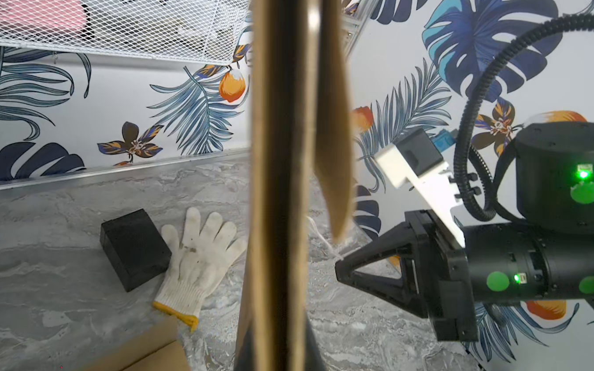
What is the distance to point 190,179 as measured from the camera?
67.1 cm

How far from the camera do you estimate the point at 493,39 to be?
0.596 m

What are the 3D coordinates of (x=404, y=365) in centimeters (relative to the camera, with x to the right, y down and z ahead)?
(19.7, 30.6, 60.5)

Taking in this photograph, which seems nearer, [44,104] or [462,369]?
[44,104]

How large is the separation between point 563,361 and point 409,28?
71.7 cm

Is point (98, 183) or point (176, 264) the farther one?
point (98, 183)

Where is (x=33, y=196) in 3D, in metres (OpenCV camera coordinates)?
(-0.450, 0.017, 0.488)

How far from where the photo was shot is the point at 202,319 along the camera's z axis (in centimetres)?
48.9

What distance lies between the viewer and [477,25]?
60.9cm

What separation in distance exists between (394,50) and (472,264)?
62.9cm

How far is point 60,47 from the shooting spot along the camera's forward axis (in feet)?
0.938

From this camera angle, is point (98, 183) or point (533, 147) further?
point (98, 183)

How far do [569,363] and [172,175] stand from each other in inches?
34.29

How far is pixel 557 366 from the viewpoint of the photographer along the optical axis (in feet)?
2.161

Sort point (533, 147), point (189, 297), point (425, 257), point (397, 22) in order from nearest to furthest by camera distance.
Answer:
point (533, 147) → point (425, 257) → point (189, 297) → point (397, 22)

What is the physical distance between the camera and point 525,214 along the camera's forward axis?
25.1 cm

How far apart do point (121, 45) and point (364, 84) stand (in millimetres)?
630

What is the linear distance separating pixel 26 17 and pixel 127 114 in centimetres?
29.3

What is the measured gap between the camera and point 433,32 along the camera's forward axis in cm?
66.7

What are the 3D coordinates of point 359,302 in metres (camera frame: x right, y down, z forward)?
(0.127, 0.221, 0.655)

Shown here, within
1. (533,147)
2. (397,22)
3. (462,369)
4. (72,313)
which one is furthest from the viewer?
(397,22)

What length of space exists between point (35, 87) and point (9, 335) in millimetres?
319

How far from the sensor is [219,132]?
70.7 cm
